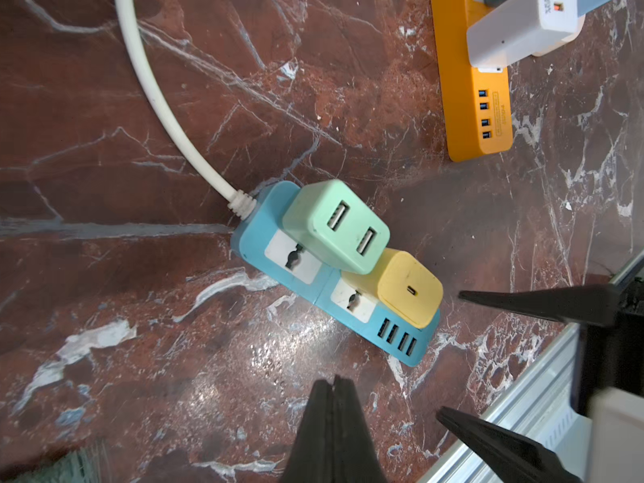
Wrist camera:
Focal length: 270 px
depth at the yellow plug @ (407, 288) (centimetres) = 13.7
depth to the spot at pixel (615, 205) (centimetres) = 40.5
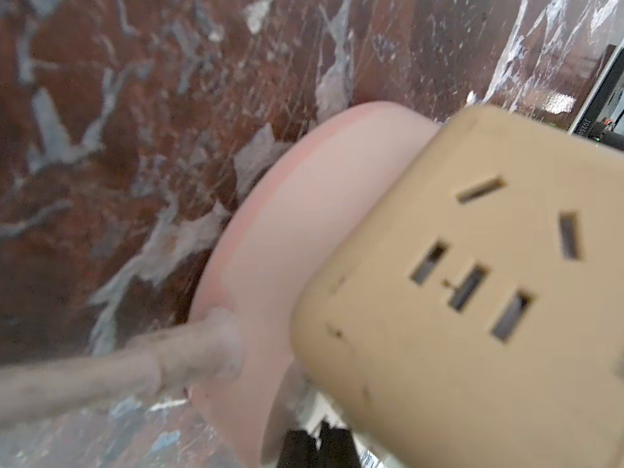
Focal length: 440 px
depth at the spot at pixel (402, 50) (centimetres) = 12.2
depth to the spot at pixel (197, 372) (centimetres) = 8.9
